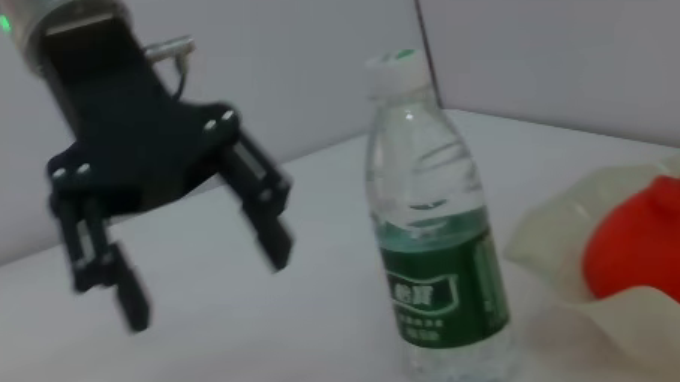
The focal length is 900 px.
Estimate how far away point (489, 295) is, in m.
0.463
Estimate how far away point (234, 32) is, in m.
0.968
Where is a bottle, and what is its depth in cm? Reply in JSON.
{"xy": [435, 231], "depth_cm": 45.5}
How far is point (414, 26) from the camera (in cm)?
103.4
